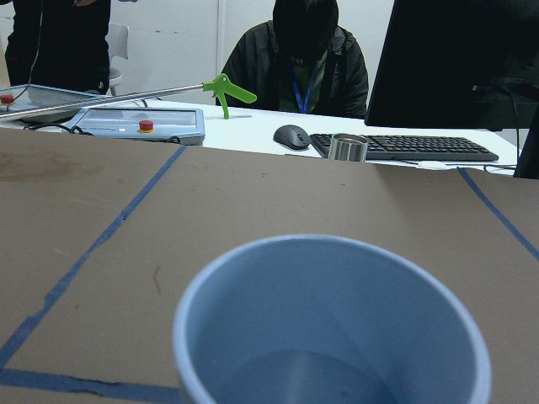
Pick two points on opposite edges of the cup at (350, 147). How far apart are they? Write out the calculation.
Actual span ≈ 5.4 cm
Edge pixels: (330, 145), (366, 149)
Span in pixels = √((366 − 330)² + (149 − 145)²) = 36 px
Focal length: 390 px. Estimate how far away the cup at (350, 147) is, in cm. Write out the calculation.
Distance from the camera = focal length × actual span / span in pixels = 390 × 5.4 / 36 = 58.5 cm
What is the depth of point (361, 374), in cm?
19.5
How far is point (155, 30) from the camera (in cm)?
225.3
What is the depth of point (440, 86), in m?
0.609
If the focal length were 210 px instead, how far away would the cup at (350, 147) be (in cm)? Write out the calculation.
Distance from the camera = focal length × actual span / span in pixels = 210 × 5.4 / 36 = 31.5 cm
